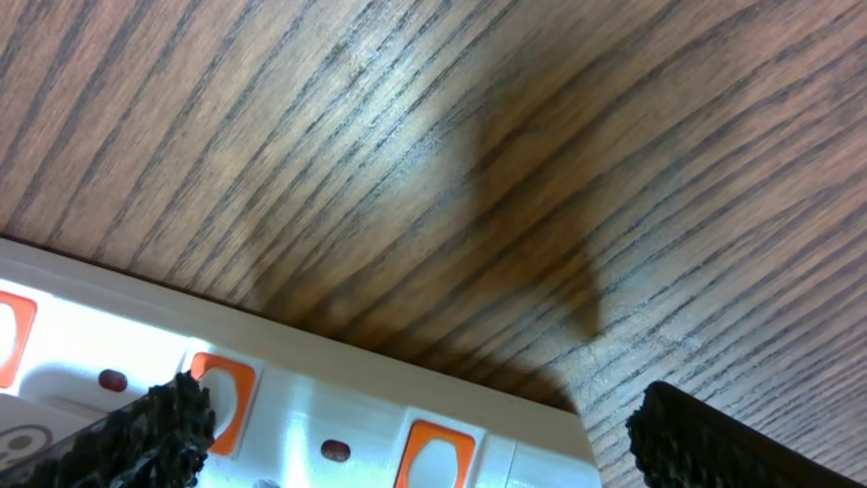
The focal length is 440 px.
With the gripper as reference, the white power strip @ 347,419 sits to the left.
